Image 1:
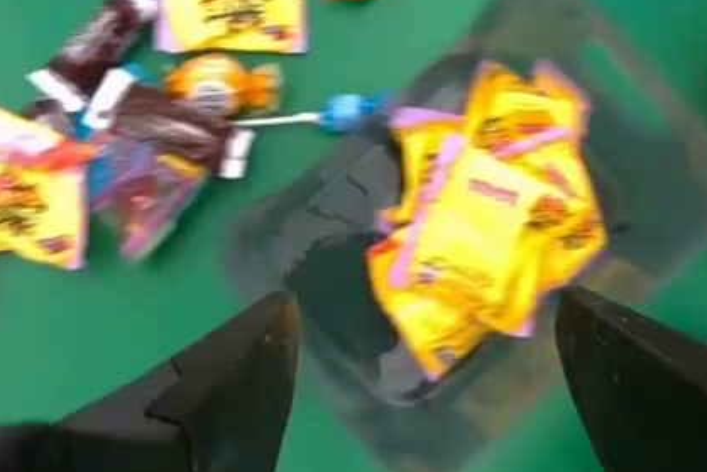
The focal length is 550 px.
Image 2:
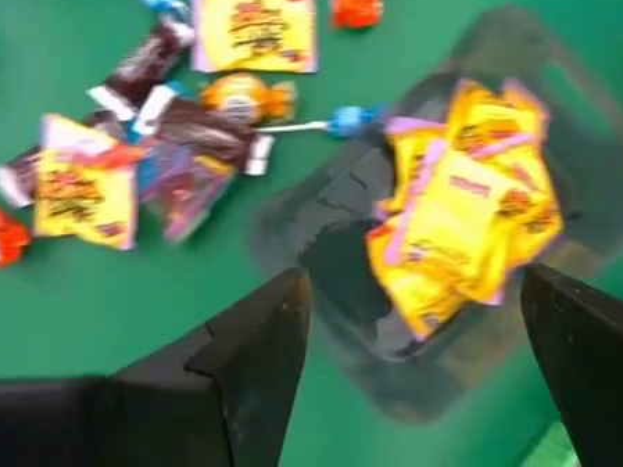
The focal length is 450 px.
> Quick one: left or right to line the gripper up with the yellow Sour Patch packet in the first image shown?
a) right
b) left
b)
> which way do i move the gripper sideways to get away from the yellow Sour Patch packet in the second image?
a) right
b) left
a)
